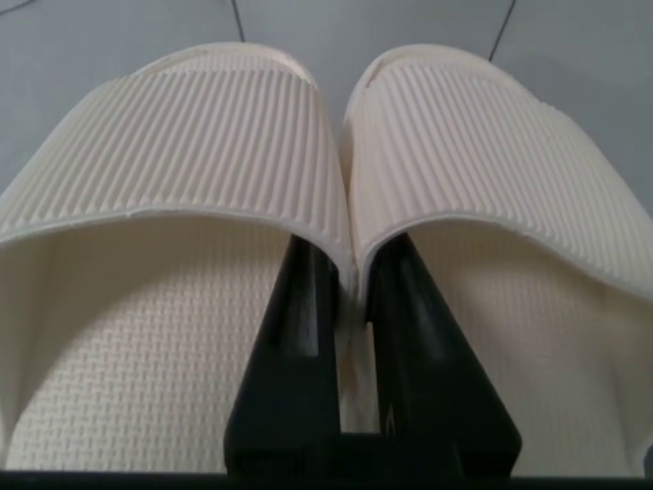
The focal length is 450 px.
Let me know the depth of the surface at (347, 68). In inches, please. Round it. The camera is 15 in from the surface at (347, 68).
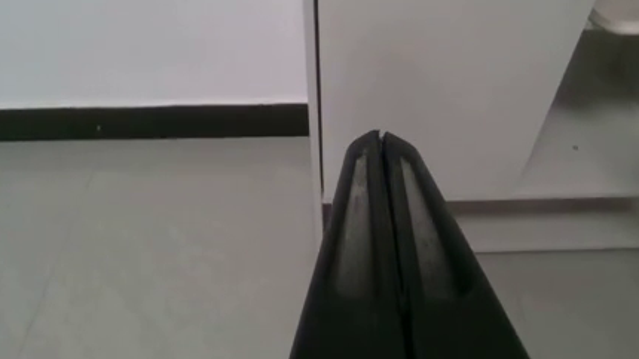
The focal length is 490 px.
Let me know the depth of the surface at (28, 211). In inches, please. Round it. The camera is 33 in from the surface at (28, 211).
